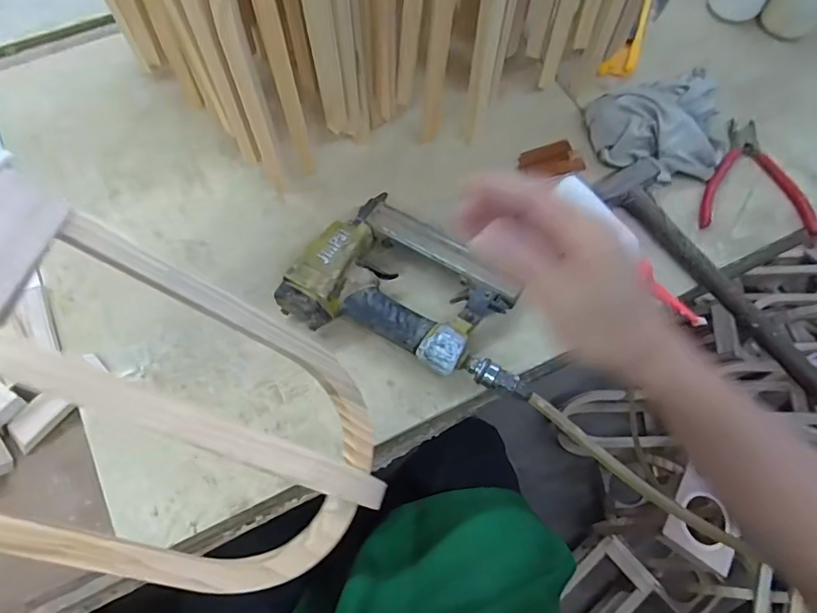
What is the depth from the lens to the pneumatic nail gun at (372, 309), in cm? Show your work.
Opposite edges: (273, 294), (500, 374)
True size parallel to the image plane ≈ 22.4 cm
Size in pixels = √((500 - 273)² + (374 - 294)²) = 241 px
Focal length ≈ 500 px
Distance from the camera = focal length × true size / size in pixels = 500 × 22.4 / 241 = 46.5 cm
